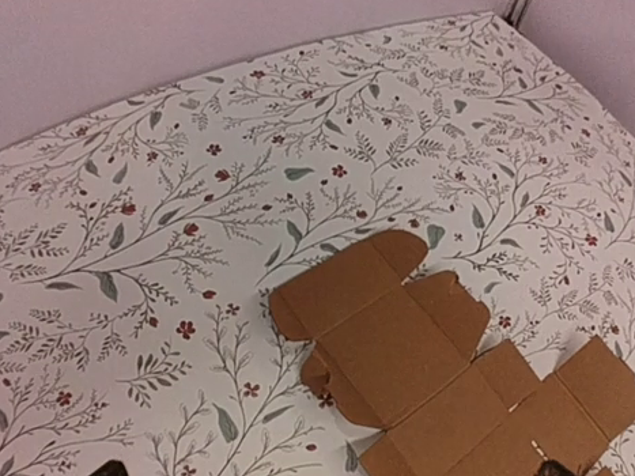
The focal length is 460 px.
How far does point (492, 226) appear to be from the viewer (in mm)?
487

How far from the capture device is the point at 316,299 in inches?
16.45

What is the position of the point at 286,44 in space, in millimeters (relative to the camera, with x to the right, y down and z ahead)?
(-46, -277, 623)

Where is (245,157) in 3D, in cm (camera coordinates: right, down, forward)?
(-8.0, -9.0, 50.6)

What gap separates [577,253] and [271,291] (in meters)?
0.349

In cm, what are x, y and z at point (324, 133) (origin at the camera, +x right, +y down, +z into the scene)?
(0.8, -12.2, 53.5)

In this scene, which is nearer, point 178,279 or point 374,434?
point 374,434

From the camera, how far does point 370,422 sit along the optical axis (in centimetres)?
35.9

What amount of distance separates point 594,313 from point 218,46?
56.2cm

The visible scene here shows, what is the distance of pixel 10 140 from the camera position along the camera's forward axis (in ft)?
1.607

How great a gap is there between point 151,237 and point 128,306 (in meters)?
0.076

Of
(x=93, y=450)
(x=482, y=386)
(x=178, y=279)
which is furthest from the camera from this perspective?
(x=178, y=279)

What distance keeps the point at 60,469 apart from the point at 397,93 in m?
0.573

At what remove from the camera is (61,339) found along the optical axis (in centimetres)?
37.3

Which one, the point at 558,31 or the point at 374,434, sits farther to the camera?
the point at 558,31

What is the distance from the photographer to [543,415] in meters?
0.372

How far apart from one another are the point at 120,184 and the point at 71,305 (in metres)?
0.145

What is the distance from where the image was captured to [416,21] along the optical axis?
708 millimetres

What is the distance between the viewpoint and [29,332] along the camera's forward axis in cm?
37.2

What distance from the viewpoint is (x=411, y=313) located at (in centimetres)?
41.7

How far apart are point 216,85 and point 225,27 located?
77 millimetres

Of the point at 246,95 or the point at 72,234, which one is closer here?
the point at 72,234

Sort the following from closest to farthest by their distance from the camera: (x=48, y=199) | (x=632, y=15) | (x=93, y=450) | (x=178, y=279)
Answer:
(x=93, y=450)
(x=178, y=279)
(x=48, y=199)
(x=632, y=15)
